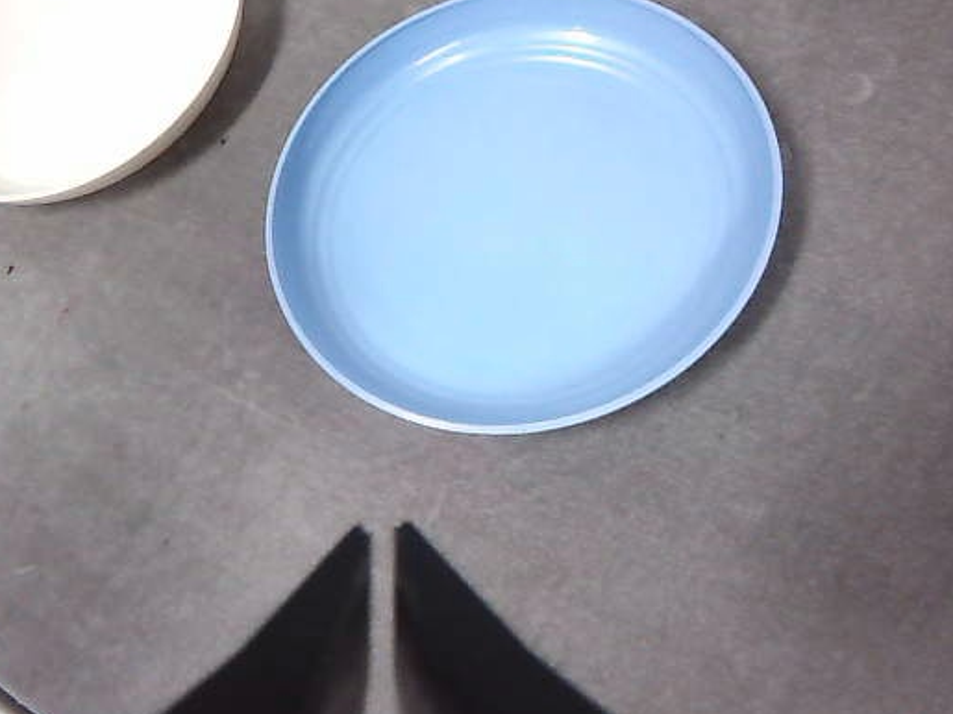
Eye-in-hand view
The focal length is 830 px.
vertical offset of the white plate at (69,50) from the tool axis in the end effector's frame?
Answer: Up 2.4 inches
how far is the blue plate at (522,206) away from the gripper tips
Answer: 9.8 inches
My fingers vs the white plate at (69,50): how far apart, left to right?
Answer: Left 6.5 inches
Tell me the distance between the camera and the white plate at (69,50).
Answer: 17.6 inches
